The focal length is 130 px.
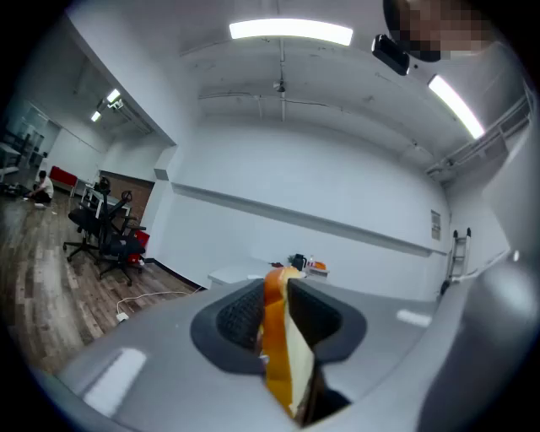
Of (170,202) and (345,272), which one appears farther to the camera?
(170,202)

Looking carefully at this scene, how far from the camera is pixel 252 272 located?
966 millimetres

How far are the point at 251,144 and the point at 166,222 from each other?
1.874m

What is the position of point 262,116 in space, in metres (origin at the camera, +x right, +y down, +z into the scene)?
(-0.155, -1.726, 1.887)

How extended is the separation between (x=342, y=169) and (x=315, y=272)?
144.1cm

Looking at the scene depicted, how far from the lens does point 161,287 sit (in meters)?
1.204

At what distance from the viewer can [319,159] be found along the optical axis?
5.489 feet

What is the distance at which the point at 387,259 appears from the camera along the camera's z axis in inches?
57.49

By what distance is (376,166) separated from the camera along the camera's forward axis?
162.0 cm

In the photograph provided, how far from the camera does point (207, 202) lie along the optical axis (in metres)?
1.784

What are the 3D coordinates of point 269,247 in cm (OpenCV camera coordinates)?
(-2.8, 41.1, 160.9)

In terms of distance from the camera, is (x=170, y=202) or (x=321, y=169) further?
(x=170, y=202)

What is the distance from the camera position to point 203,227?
1712 millimetres

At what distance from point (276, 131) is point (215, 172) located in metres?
1.151

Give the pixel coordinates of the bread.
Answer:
(283,355)

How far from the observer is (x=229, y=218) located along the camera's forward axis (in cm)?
171.7

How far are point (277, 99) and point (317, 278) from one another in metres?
2.507
